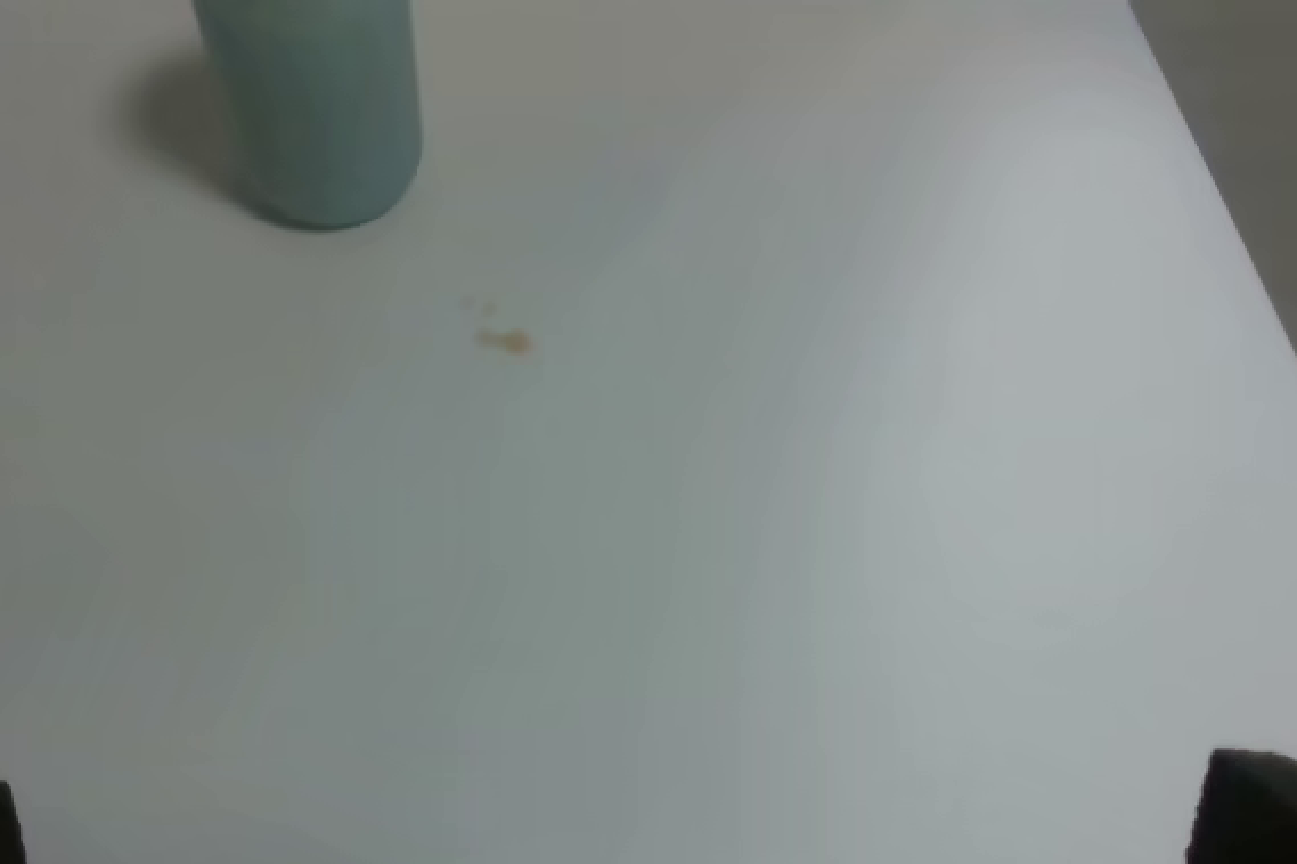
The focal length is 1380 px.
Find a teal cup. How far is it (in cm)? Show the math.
Pixel: (313, 103)
Edges: (231, 115), (420, 115)
Size in pixels = 420 - 231 = 189 px
True size ≈ 6.2 cm
Depth = focal length × true size / size in pixels = 1380 × 6.2 / 189 = 45.3 cm
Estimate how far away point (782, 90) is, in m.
0.540
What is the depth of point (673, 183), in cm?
50.7
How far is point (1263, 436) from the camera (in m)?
0.448
